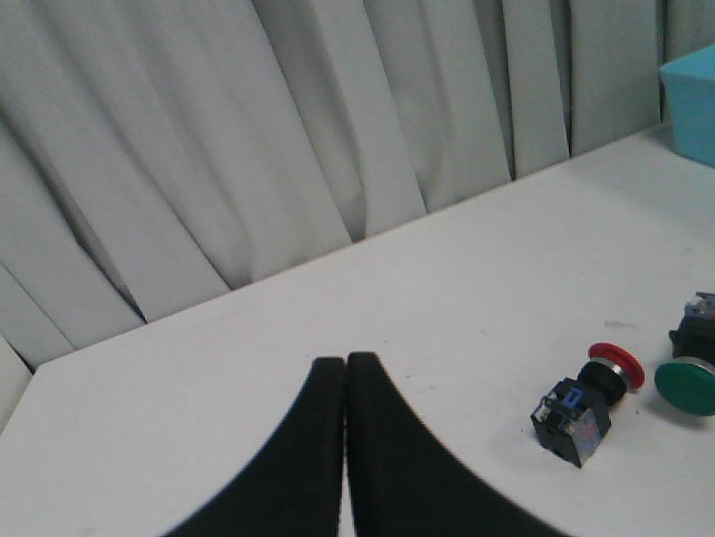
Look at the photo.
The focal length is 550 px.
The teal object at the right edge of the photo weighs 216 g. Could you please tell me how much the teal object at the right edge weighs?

216 g

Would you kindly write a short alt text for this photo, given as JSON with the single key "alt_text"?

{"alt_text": "A black gripper above a white table with a red-capped part and a green-capped part at the right, a teal object at the edge and a grey curtain behind."}

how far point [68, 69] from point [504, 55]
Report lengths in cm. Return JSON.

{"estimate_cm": 44.6}

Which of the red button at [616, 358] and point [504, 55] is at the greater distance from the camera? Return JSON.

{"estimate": "point [504, 55]"}

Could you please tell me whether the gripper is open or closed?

The gripper is closed.

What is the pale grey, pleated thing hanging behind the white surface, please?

A grey curtain

